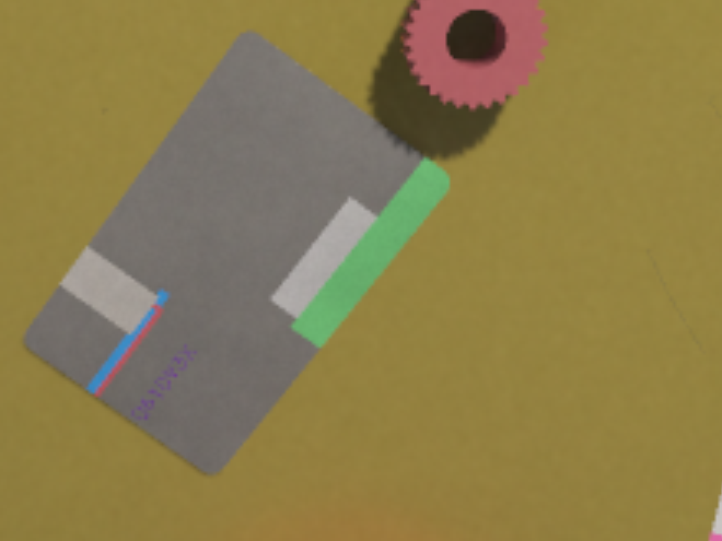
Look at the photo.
range to the card located at (x=234, y=254)	10 inches
viewer distance to the gear located at (x=507, y=44)	9 inches
3D distance between the gear located at (x=507, y=44) and the card located at (x=234, y=254)	3 inches
range the point at (x=493, y=250) to the point at (x=569, y=345)	1 inch
distance camera to the point at (x=493, y=250)	10 inches
lens-to-point at (x=411, y=470) distance	11 inches
the point at (x=50, y=198) range from camera	10 inches
the point at (x=182, y=231) distance to camera	10 inches
